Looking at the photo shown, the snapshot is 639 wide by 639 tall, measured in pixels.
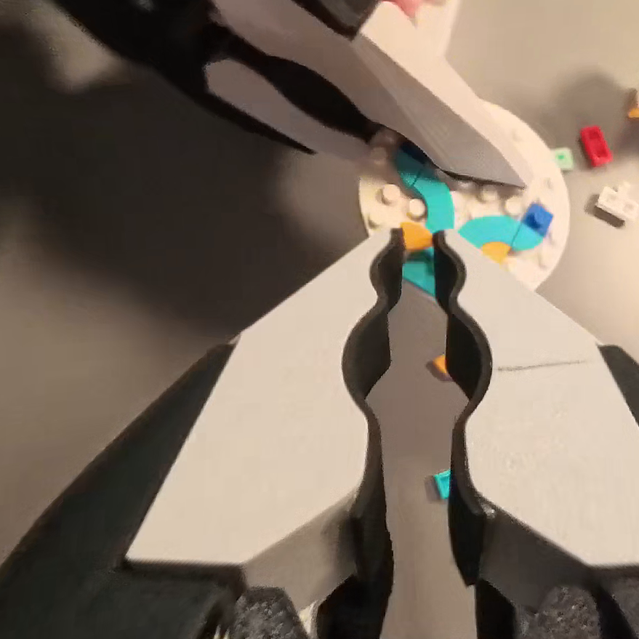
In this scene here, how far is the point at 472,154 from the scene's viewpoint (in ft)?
0.494

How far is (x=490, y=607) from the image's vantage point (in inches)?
7.42

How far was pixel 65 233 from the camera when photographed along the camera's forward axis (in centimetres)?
21.0

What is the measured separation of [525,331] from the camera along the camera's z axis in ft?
0.311

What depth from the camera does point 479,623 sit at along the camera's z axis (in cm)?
18.8

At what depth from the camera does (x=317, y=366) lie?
0.094 metres

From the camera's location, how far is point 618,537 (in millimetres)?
63

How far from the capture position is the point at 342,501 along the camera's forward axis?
0.239 ft
